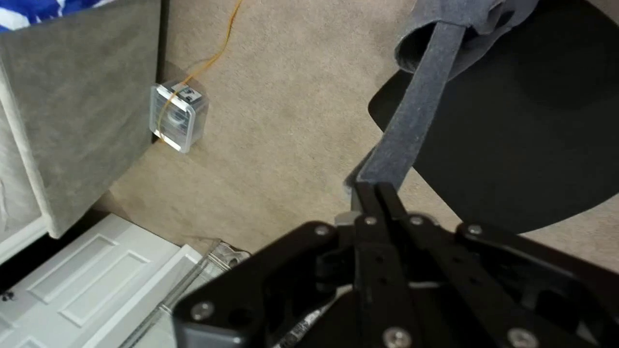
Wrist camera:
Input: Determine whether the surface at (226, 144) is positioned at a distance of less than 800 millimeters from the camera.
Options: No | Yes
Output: No
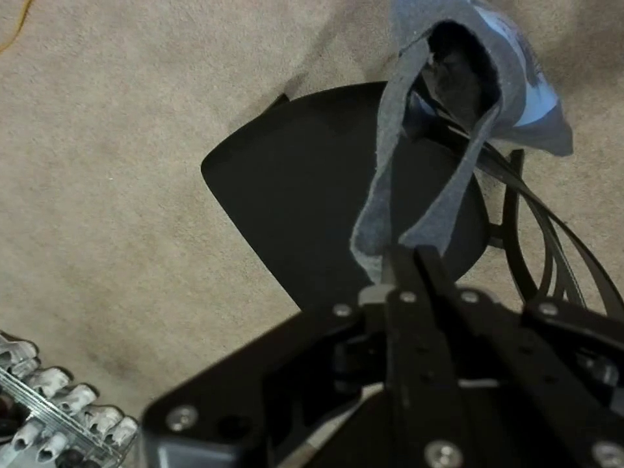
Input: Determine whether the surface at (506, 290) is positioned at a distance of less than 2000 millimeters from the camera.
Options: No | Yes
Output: Yes
